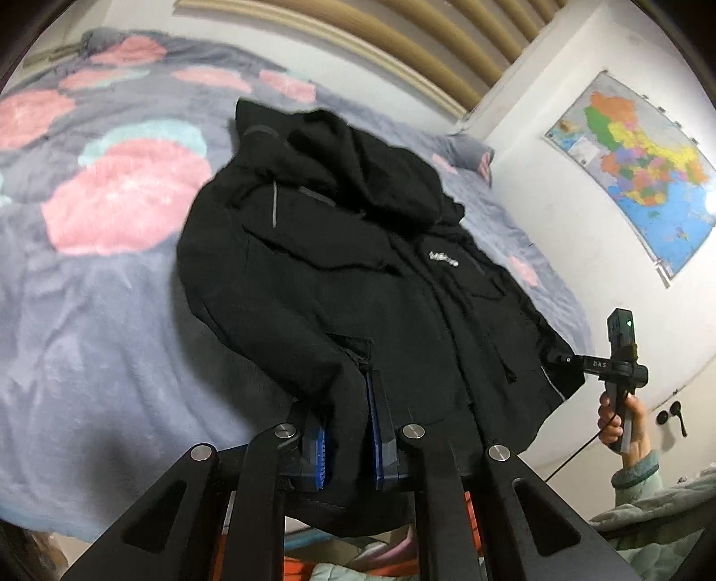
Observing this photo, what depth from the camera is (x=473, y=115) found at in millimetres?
1067

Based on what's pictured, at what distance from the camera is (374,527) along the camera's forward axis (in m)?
0.084

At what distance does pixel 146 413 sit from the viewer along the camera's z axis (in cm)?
10.9

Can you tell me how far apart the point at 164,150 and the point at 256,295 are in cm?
28.7

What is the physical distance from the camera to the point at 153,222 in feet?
0.580

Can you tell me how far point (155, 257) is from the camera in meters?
0.161

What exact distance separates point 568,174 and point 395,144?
80.5 cm

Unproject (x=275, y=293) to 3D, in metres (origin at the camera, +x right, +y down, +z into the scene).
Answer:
(-0.051, -0.008, 0.182)

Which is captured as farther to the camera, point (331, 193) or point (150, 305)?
point (331, 193)

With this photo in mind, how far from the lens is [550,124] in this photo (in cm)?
87.3

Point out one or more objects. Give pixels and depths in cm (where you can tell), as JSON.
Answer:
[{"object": "map", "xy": [640, 179]}, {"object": "large black hooded jacket", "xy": [349, 268], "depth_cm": 24.1}]

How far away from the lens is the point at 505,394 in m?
0.263

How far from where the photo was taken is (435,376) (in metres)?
0.213

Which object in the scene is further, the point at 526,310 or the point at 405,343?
the point at 526,310

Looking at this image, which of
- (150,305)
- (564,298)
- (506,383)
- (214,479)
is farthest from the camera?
(564,298)

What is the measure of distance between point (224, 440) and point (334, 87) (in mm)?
1224

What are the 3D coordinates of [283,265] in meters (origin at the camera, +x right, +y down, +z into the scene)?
(-0.052, -0.030, 0.204)

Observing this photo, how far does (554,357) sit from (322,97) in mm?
1033
